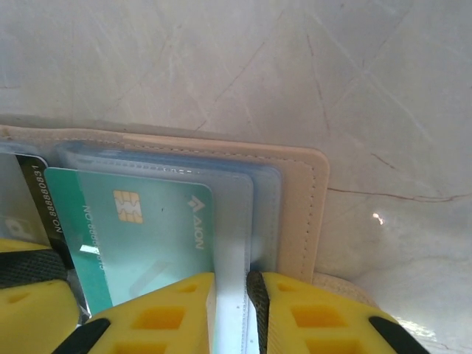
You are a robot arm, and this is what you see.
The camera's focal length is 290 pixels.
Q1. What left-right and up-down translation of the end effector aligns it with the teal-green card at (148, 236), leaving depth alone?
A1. Left: 0.028 meters and up: 0.016 meters

